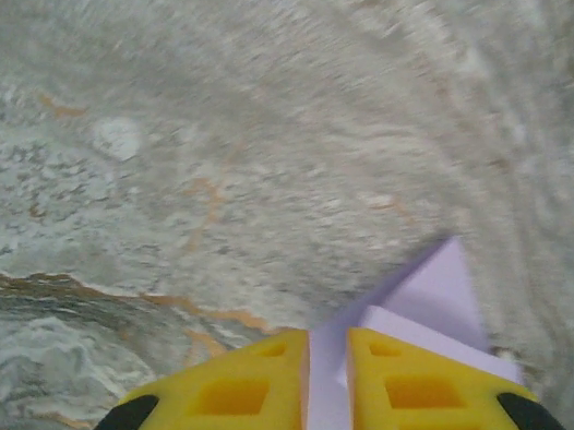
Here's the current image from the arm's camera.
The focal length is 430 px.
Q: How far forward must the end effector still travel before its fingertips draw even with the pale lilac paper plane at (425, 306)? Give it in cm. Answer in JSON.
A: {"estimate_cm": 5.8}
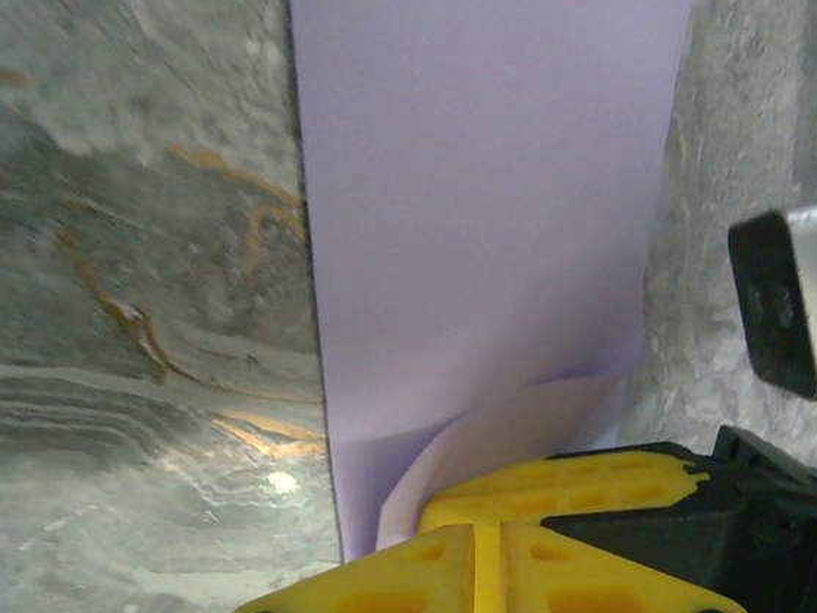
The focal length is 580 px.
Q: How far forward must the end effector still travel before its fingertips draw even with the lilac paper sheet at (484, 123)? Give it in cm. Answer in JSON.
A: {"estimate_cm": 5.0}
